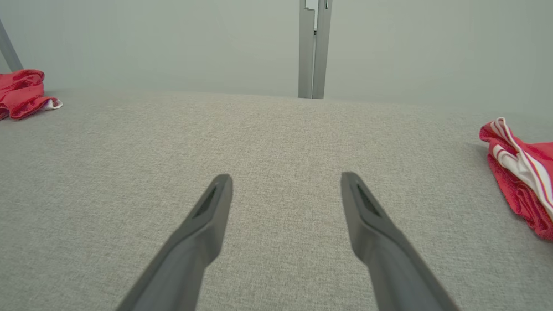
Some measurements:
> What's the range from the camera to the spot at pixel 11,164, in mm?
About 298 millimetres from the camera.
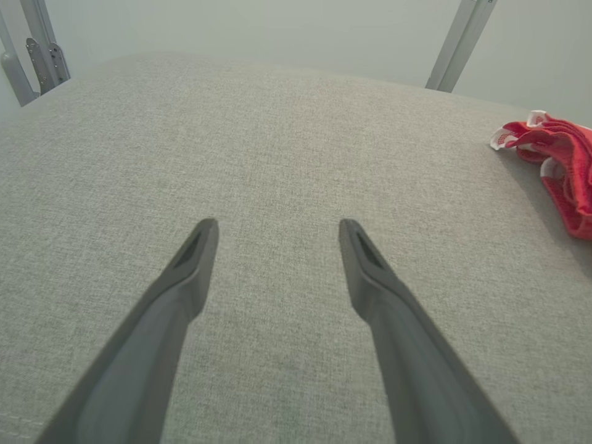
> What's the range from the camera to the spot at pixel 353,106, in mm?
About 329 millimetres from the camera.
